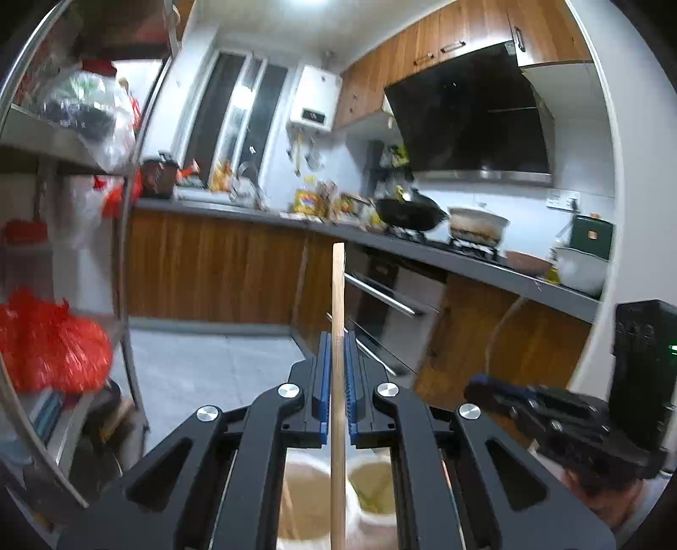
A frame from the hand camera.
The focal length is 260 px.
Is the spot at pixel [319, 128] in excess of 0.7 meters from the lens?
Yep

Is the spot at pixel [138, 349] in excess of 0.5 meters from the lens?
Yep

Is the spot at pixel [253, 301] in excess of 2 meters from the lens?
Nope

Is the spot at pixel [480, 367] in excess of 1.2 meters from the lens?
Nope

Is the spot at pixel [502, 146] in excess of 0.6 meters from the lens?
Yep

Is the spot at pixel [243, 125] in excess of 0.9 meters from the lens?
Yep

